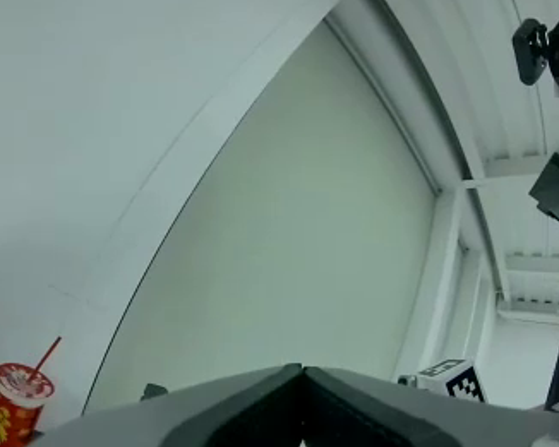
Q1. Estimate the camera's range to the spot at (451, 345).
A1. About 1924 mm.

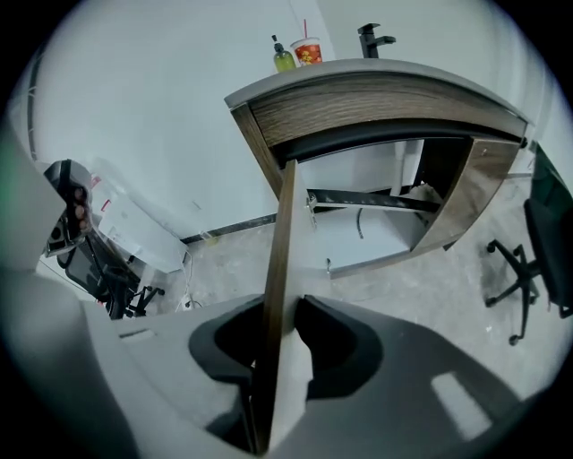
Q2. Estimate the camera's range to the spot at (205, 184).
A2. About 727 mm.

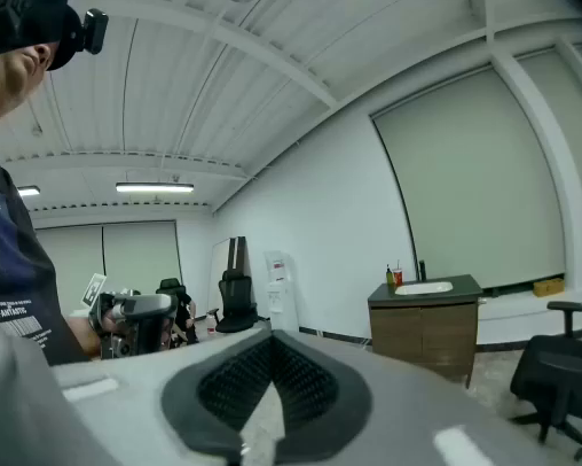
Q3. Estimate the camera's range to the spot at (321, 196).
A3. About 1994 mm.

